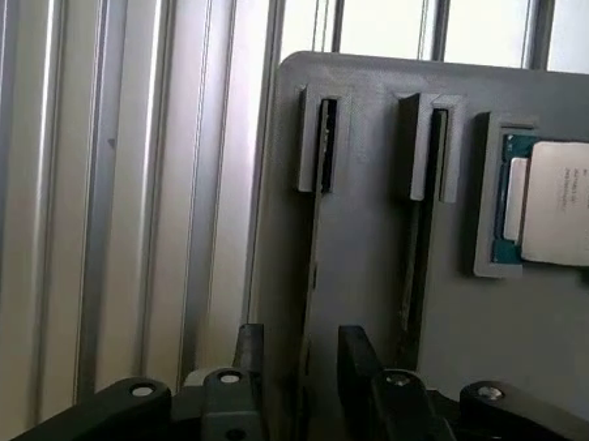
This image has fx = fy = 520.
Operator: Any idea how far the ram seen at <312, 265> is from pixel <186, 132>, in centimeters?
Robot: 6.8 centimeters
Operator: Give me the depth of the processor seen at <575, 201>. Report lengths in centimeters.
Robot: 18.1 centimeters
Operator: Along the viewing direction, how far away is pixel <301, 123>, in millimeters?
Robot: 172 millimeters
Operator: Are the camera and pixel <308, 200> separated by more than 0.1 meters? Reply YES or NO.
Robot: YES
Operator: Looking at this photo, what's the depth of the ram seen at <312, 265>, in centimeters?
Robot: 18.4 centimeters
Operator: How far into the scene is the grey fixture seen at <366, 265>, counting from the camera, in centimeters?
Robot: 19.2 centimeters
